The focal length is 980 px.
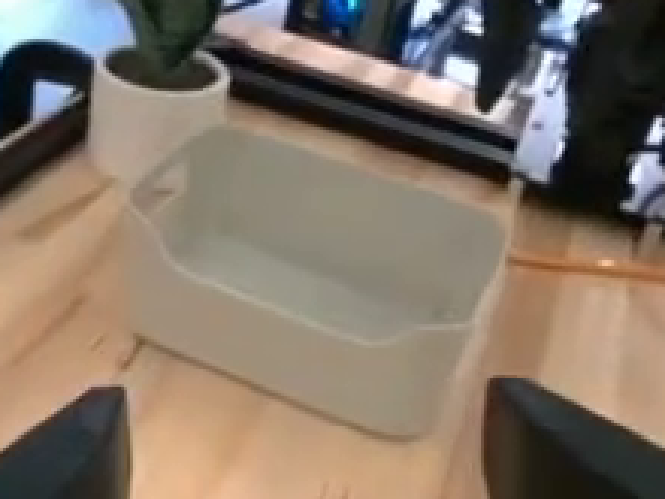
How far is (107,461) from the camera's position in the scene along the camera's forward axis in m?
0.088

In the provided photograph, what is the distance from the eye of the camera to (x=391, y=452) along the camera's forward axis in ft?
1.679

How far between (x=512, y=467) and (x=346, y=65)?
0.862 metres

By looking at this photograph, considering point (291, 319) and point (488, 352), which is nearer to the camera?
point (291, 319)

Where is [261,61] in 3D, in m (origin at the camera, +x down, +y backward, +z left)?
(-0.168, -0.882, 0.067)

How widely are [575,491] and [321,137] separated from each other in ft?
2.414

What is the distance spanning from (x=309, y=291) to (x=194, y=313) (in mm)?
118

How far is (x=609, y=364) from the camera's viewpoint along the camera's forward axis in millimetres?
625

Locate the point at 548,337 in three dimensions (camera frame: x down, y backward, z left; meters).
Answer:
(0.055, -0.636, -0.132)

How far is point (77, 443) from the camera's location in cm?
8.6

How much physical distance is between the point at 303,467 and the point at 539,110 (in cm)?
51.2

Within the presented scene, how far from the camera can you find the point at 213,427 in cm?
49.5

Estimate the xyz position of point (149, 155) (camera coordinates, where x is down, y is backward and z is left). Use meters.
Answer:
(-0.064, -0.666, 0.128)

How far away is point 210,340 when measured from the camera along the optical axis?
20.42 inches

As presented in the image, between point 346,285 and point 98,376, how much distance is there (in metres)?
0.186

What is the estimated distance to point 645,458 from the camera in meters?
0.088

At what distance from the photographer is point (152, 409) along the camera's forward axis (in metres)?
0.495

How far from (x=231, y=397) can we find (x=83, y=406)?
42.5 centimetres

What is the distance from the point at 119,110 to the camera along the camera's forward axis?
2.144 ft
